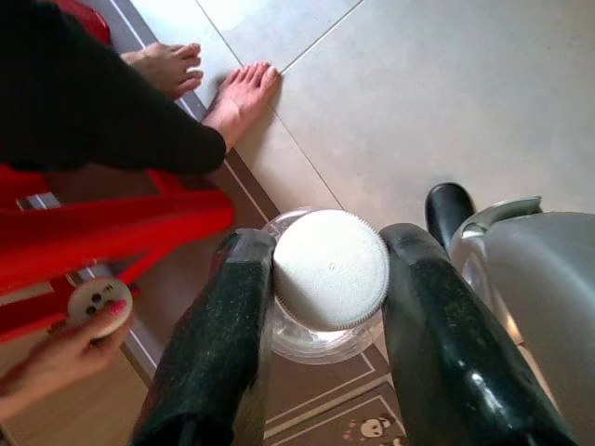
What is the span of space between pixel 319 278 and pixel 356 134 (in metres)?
0.576

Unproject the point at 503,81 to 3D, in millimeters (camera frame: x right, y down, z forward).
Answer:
(306, -209, 559)

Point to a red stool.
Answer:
(101, 231)

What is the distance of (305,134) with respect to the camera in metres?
0.653

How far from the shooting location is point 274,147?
2.201 ft

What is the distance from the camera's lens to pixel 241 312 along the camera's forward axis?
0.061 m

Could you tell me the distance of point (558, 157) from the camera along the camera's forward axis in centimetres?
55.9

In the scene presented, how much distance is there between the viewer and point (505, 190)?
58.5 centimetres

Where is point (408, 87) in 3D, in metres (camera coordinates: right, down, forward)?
(0.175, -0.212, 0.596)

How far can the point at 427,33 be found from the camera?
576mm

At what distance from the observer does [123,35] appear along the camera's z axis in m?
0.710

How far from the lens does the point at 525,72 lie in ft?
1.802

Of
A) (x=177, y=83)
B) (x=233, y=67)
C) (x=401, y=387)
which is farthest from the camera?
(x=233, y=67)

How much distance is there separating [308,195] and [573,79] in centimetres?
42.9

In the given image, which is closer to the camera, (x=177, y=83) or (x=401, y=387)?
(x=401, y=387)

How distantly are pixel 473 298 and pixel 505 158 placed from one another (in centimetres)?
59.9

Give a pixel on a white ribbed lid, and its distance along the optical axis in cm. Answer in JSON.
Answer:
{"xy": [331, 268], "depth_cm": 8.4}

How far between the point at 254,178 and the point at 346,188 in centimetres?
16.6

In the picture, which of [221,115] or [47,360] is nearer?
[47,360]
